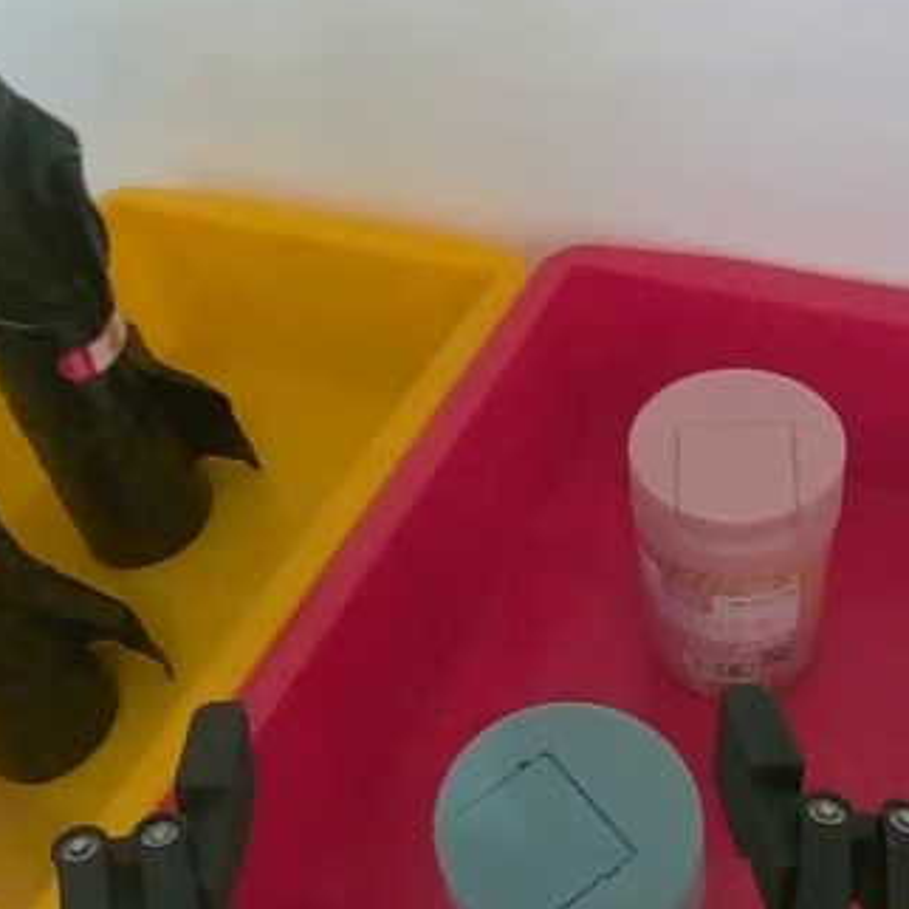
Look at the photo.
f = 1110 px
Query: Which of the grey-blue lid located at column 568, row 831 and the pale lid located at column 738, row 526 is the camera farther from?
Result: pale lid
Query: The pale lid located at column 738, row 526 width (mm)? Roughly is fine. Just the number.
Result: 48
